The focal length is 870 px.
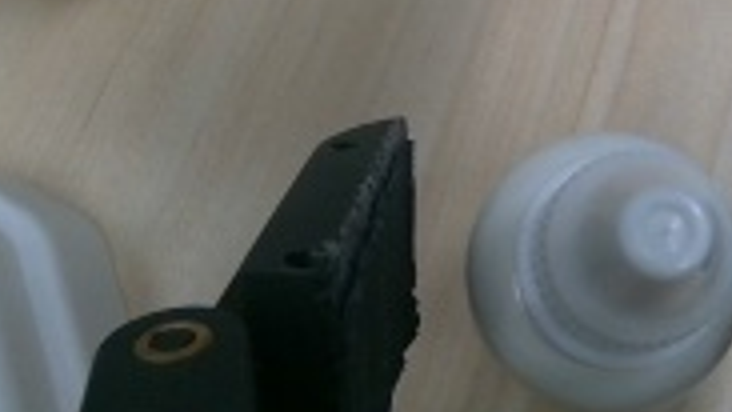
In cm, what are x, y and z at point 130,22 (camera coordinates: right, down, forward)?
(-4.0, -3.2, 15.9)

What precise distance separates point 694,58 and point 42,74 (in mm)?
112

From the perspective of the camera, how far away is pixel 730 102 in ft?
0.457

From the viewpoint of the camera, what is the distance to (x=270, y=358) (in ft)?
0.246

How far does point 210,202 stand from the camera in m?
0.152

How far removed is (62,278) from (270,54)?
0.159 feet

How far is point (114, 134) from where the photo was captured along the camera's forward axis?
15.6 cm

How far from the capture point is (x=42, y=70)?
0.160 meters

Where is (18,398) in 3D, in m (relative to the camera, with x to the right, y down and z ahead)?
(-0.044, 0.025, 0.126)

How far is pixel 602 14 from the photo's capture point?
0.476 ft

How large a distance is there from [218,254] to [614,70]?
7.3cm

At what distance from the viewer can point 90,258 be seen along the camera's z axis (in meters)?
0.147

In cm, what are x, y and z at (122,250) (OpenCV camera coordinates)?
(-3.9, 0.7, 15.4)

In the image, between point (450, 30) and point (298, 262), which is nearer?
point (298, 262)

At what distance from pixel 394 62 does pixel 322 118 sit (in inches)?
0.61

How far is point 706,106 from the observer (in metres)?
0.140

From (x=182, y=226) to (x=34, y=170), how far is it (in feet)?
0.090

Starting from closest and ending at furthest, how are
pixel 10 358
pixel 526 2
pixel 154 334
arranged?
1. pixel 154 334
2. pixel 10 358
3. pixel 526 2

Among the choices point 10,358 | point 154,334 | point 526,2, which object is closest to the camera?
point 154,334

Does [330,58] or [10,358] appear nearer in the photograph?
[10,358]

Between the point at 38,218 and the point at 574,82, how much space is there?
86 millimetres

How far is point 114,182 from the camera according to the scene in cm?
15.5
